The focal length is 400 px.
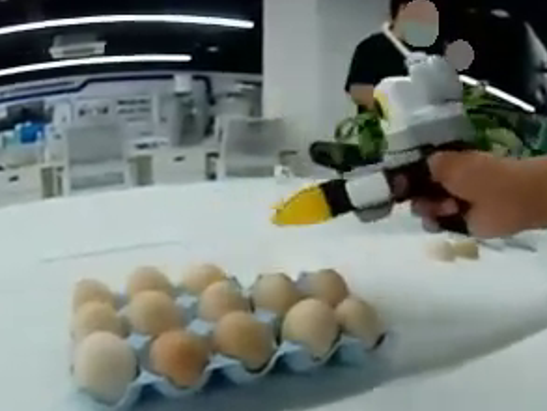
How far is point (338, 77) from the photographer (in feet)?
11.362

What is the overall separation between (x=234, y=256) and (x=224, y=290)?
258 millimetres

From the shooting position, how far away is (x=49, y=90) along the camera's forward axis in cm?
585.0

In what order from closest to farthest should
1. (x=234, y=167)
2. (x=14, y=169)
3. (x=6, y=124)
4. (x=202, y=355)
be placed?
1. (x=202, y=355)
2. (x=14, y=169)
3. (x=234, y=167)
4. (x=6, y=124)

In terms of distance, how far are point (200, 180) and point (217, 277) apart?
2.645 m

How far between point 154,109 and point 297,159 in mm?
4158

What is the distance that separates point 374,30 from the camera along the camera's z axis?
3512mm

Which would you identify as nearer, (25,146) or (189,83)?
(25,146)

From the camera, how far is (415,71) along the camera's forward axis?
30.6 cm

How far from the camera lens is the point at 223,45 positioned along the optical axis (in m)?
6.193

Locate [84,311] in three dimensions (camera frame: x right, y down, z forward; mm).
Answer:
(-138, 72, 259)

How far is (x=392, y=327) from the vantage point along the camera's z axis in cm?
36.4

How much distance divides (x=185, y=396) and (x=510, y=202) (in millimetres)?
304

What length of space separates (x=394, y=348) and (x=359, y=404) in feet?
0.302

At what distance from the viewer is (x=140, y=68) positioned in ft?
20.459

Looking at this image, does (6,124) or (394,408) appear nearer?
(394,408)

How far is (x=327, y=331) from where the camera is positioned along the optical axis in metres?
0.263

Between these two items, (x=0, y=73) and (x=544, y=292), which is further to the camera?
(x=0, y=73)

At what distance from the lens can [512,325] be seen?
0.380 m

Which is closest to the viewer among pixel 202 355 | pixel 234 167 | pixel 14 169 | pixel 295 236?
pixel 202 355

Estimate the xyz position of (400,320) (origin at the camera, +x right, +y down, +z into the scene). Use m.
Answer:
(0.133, 0.112, 0.382)

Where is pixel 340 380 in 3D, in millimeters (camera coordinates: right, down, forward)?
(54, 130, 278)

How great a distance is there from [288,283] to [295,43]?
370.6 cm
